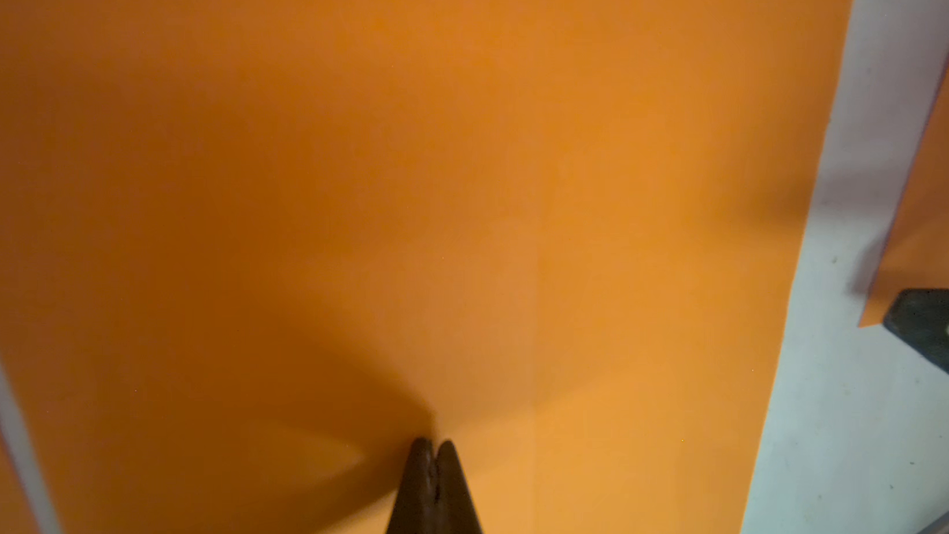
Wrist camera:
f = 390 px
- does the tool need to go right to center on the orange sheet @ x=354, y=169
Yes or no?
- No
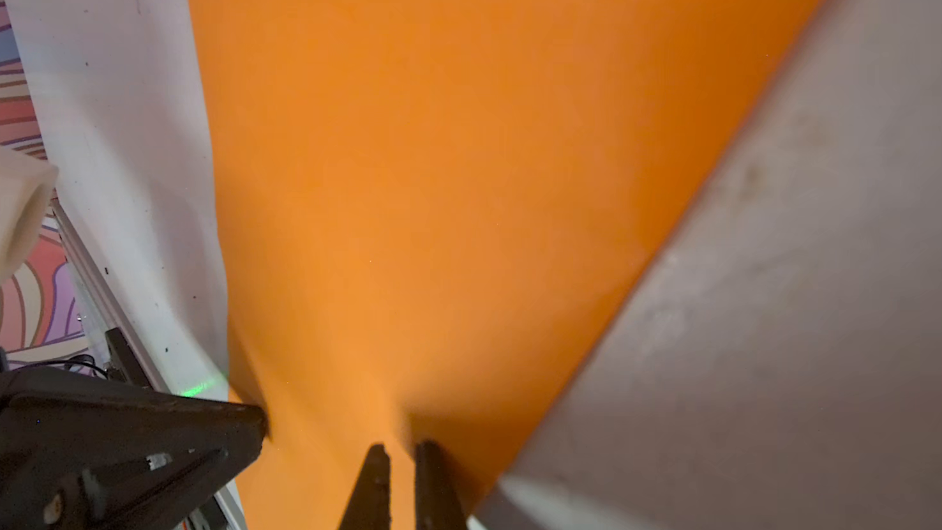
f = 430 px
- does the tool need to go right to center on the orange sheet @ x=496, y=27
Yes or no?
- Yes
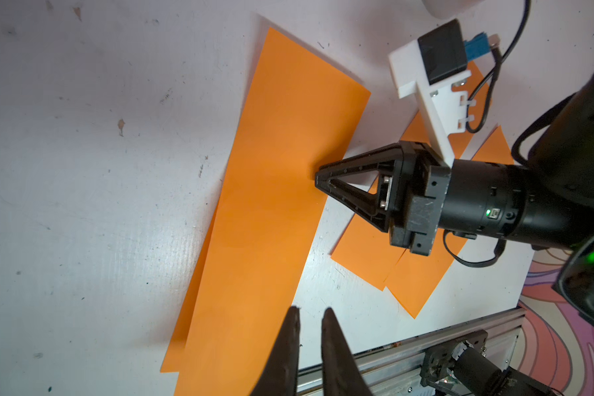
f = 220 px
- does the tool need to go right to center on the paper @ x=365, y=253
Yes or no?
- Yes
